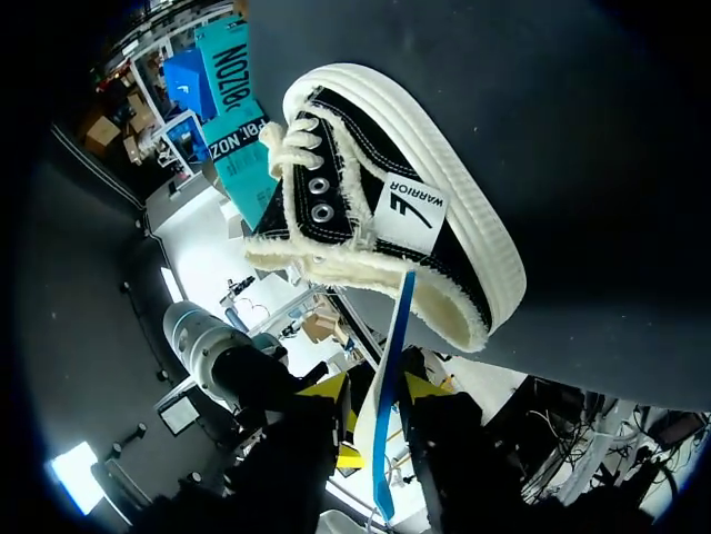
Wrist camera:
Report the depth value at pixel 338,257. Use a full sentence. -> The distance from the camera to pixel 338,257 comes out to 4.3 inches.
Measured from the camera, is the black shoe at 444,239 farther than pixel 186,226? Reply YES or NO. -> NO
Please estimate how far the black shoe at 444,239 lies from pixel 458,363. Use a full sentence. -> Going straight from the black shoe at 444,239 to pixel 458,363 covers 104.6 inches.
Camera-to-pixel 262,166 range? Use a full sentence. -> Seen from the camera, pixel 262,166 lies at a depth of 14.8 inches.
Tell me how far into the scene pixel 458,363 sits, measured from the camera. Use a full sentence. -> The depth at pixel 458,363 is 95.0 inches.
Please tell me the depth of pixel 313,275 as seen from the camera. Use a full sentence. -> The estimated depth of pixel 313,275 from the camera is 6.9 inches.
Can you estimate how far pixel 417,158 is from pixel 313,275? Use a full sentence. -> The distance of pixel 313,275 from pixel 417,158 is about 4.4 inches.
